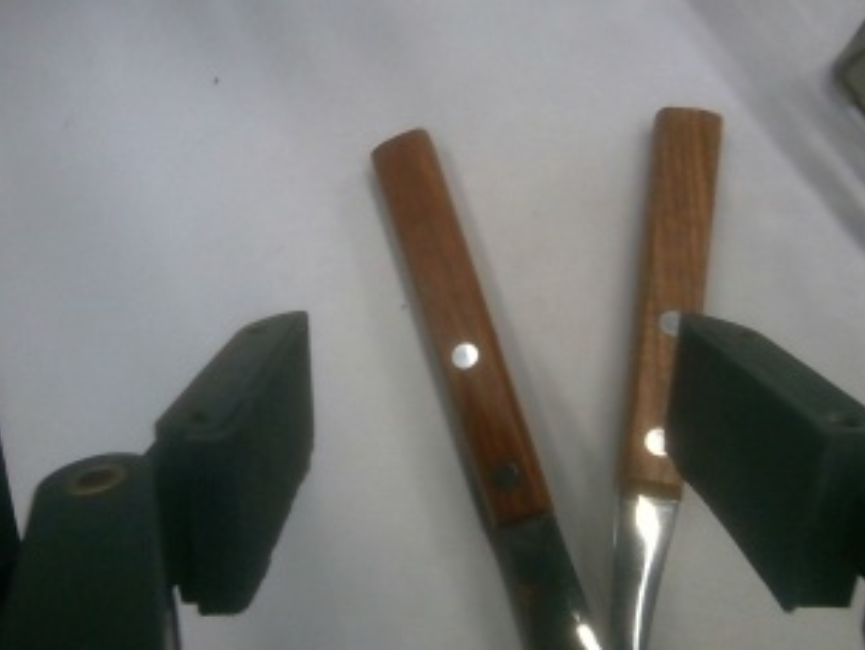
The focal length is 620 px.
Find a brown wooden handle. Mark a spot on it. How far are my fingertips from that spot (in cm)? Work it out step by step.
Where the fingertips would meet: at (483, 346), depth ≈ 11.2 cm
Brown wooden handle: at (513, 487), depth ≈ 12.6 cm
Forward = object depth - fingertip depth = 12.6 - 11.2 = 1.4 cm
Right of the fingertips ≈ 0.7 cm
Down from the fingertips ≈ 3.0 cm
Straight-line distance = √(forward² + right² + down²) = √(1.4² + 0.7² + 3.0²) = 3.4 cm
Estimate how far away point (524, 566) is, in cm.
12.4
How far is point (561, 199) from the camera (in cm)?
16.0
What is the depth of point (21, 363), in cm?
15.4
